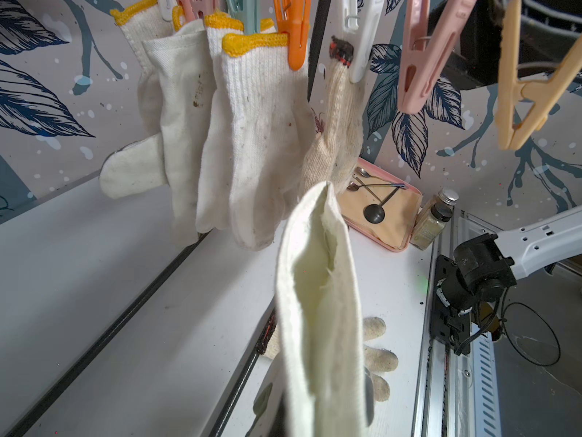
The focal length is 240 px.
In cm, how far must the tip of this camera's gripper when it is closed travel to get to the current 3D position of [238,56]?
17.0

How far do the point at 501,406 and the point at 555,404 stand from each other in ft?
0.37

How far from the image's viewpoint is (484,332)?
17.62 inches

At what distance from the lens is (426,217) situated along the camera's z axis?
524 millimetres

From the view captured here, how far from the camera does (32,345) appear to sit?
1.115ft

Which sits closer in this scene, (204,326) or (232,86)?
(232,86)

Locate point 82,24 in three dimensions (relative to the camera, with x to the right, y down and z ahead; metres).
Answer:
(-0.377, -0.329, 0.465)

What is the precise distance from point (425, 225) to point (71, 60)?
76.1 cm

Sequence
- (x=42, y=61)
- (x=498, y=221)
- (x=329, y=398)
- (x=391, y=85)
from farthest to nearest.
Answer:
(x=498, y=221)
(x=391, y=85)
(x=42, y=61)
(x=329, y=398)

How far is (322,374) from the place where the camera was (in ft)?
0.23

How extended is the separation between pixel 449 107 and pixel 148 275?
731mm

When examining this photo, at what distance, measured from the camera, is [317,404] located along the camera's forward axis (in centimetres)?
6.4

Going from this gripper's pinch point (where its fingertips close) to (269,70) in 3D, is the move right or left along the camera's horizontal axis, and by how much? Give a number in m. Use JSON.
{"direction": "left", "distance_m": 0.022}

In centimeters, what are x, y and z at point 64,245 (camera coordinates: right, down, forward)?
(-37.2, 4.1, 43.2)

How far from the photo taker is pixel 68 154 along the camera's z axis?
1.730ft

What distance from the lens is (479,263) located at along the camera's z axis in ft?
1.28

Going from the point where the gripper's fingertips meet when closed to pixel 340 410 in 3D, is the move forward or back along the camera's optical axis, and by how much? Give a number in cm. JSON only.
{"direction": "back", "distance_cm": 3.2}

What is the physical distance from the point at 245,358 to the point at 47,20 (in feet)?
1.97

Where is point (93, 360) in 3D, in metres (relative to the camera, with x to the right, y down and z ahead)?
(-0.254, 0.171, 0.339)

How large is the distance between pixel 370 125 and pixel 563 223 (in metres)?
0.48

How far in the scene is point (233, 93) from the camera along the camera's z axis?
0.17 m

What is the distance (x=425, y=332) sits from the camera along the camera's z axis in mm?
438

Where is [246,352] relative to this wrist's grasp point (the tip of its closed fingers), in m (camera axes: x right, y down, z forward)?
(-0.071, 0.136, 0.275)

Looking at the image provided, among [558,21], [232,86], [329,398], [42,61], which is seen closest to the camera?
[329,398]

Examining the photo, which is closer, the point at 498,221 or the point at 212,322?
the point at 212,322

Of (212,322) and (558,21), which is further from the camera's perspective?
(212,322)

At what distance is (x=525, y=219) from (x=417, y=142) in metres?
0.35
